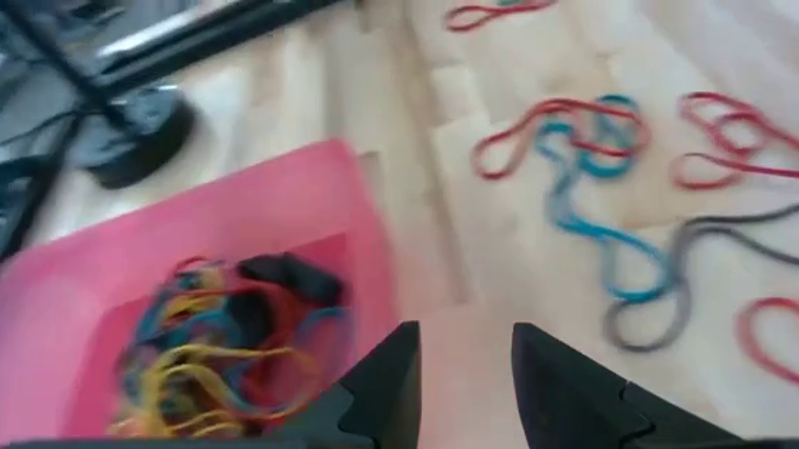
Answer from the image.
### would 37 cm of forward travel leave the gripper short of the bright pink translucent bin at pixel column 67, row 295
no

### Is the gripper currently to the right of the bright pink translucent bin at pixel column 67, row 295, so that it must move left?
yes

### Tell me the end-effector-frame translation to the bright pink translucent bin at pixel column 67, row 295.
26.4 cm left, 7.8 cm down and 19.9 cm forward

